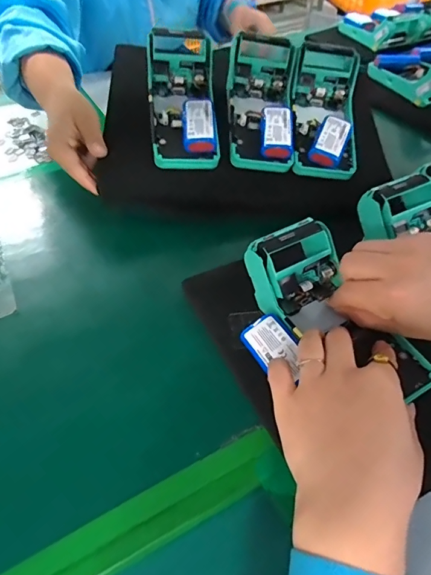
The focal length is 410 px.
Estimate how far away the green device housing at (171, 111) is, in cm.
47.0
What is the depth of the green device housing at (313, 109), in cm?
48.4
